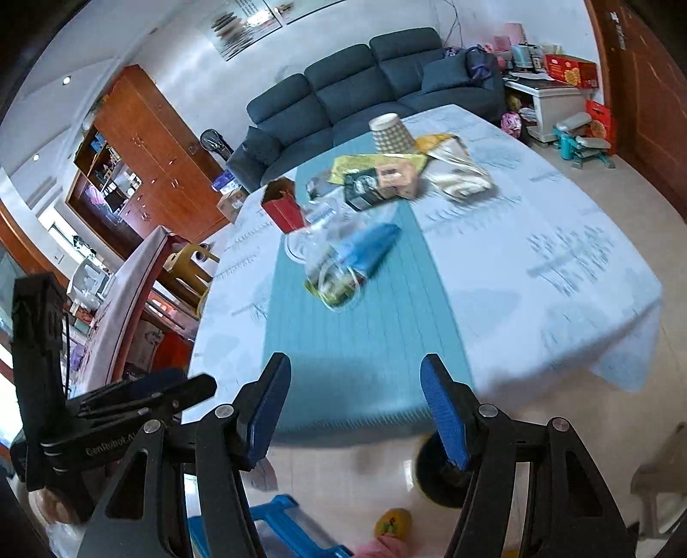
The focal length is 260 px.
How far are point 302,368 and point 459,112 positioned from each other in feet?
2.121

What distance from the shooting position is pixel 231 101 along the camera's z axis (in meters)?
1.781

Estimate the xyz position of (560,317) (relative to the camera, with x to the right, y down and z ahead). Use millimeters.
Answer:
(185, 20, 184)

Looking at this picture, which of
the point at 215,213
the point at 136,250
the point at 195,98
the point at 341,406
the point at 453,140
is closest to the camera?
the point at 341,406

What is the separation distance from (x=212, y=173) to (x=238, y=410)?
2790 mm

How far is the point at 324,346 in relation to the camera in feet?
0.926

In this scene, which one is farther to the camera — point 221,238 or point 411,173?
point 221,238

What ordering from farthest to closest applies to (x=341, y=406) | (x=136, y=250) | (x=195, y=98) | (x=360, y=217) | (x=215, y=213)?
(x=215, y=213) → (x=195, y=98) → (x=136, y=250) → (x=360, y=217) → (x=341, y=406)

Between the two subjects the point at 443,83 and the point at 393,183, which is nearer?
the point at 393,183

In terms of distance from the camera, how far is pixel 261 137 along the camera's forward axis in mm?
1668

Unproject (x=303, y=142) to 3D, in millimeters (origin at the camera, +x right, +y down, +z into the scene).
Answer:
(-400, -1194, 1788)

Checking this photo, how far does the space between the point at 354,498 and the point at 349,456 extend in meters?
0.164

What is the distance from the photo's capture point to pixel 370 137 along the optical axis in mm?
576

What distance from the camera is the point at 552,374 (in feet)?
0.569

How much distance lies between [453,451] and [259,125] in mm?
2441

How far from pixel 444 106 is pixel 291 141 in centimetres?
172.8

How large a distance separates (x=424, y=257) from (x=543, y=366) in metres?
0.175

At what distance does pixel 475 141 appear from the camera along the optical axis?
0.390 metres

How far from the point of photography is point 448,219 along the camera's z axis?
0.309 meters

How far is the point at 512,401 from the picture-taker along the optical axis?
185 mm

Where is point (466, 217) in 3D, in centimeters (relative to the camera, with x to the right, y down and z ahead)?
(13.8, -9.7, 29.9)

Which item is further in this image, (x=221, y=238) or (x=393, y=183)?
(x=221, y=238)

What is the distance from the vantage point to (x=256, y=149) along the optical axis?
1.646 metres
